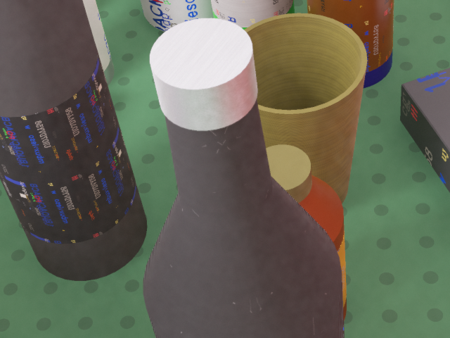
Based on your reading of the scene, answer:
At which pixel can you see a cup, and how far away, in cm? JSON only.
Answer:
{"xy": [311, 78], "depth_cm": 59.4}

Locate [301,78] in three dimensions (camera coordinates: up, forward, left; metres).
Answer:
(0.057, 0.596, -0.048)

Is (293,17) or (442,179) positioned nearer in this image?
(293,17)

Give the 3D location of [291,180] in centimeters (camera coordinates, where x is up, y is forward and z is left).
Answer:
(-0.6, 46.3, -3.2)

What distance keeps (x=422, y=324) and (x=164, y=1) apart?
31.2 cm

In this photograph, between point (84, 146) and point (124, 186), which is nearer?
point (84, 146)

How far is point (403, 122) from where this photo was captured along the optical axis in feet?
2.118

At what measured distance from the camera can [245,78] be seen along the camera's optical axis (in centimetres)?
27.0

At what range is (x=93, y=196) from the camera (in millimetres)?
543

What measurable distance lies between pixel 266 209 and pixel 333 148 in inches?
9.46

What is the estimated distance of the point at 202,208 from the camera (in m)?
0.306

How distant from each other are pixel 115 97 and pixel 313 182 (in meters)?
0.256

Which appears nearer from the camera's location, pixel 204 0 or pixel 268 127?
pixel 268 127

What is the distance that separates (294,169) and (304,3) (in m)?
0.308

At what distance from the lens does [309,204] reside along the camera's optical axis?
47.6 centimetres

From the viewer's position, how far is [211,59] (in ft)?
0.890

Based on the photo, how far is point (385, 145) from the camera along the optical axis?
0.640m

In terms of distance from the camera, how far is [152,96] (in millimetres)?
696
